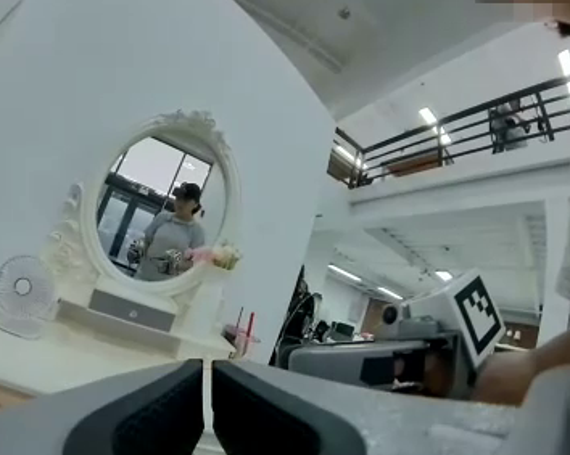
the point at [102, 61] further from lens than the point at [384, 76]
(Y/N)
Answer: N
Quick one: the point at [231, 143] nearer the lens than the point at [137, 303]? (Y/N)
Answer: N
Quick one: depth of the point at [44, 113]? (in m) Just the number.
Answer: 0.518
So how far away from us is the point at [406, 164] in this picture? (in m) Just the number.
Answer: 3.489
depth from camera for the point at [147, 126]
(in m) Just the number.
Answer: 0.716
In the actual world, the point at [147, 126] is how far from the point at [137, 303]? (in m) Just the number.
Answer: 0.599
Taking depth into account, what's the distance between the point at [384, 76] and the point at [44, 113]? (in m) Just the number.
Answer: 4.773
